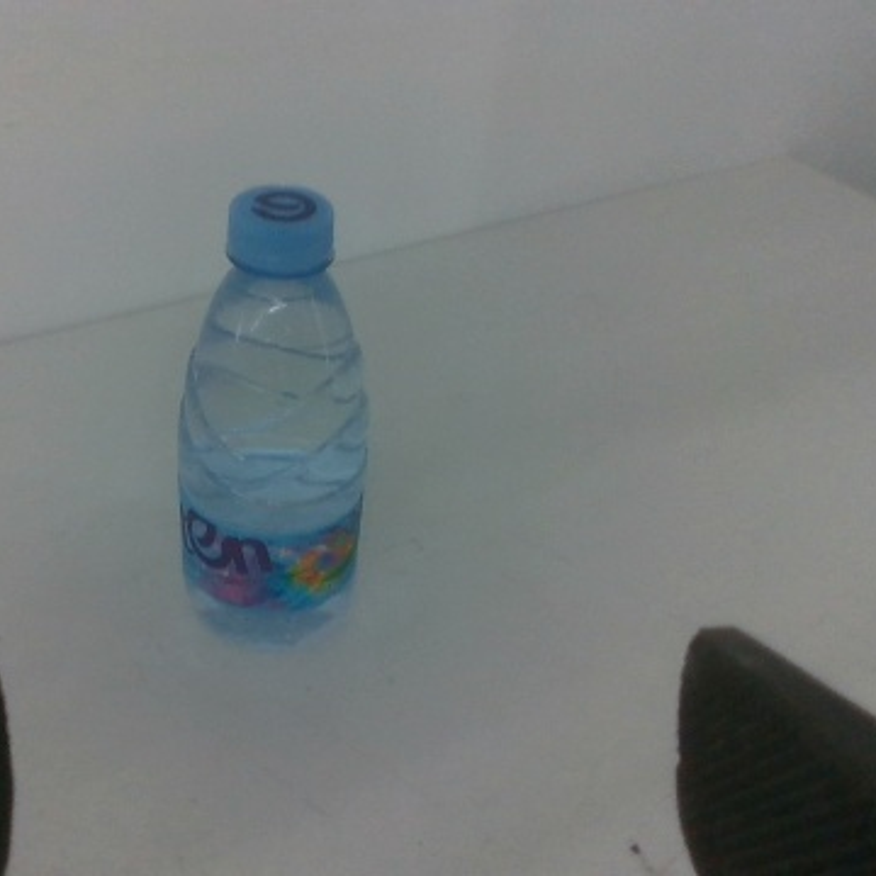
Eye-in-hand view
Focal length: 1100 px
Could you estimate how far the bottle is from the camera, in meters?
0.332
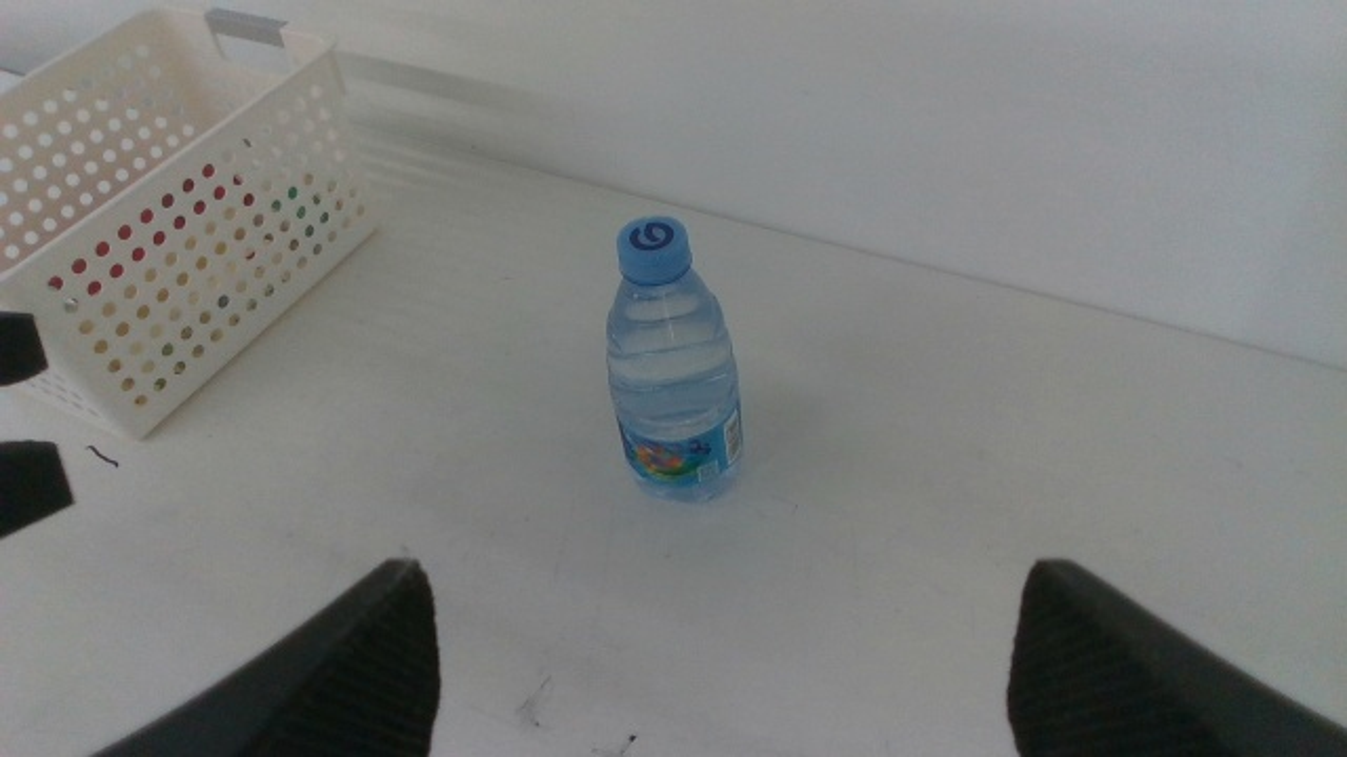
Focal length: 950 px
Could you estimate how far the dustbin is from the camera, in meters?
0.537
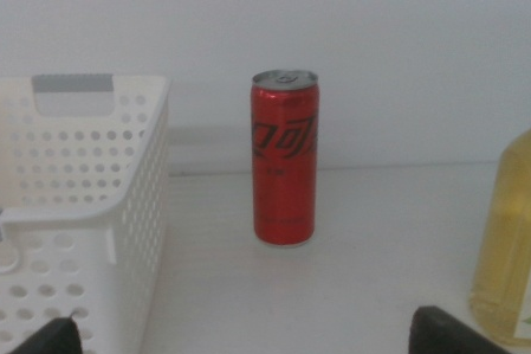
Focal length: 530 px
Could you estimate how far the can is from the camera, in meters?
0.437
